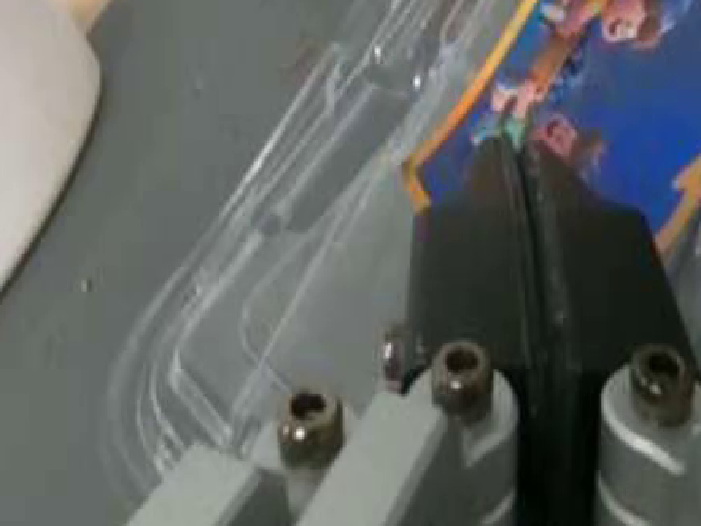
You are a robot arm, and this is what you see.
Q1. Camera-wise, the spot at x=100, y=309 or the spot at x=92, y=78, which is closer?
A1. the spot at x=100, y=309

Q2. Estimate depth: the spot at x=695, y=506. I need it in millimeters.
A2. 82 mm

Q3. What depth does the camera see the spot at x=213, y=53 at in millimeters?
A3. 338 mm

